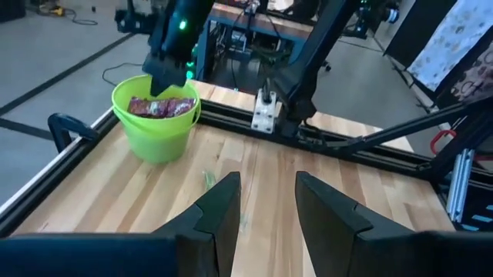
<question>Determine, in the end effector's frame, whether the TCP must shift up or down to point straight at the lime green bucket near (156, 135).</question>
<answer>Down</answer>
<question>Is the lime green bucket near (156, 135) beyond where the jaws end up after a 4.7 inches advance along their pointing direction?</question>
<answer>Yes</answer>
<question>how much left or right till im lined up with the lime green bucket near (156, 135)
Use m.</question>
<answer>0.16 meters left</answer>
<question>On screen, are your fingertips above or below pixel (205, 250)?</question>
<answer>Above</answer>
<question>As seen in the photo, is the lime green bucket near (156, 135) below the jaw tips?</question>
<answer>No</answer>
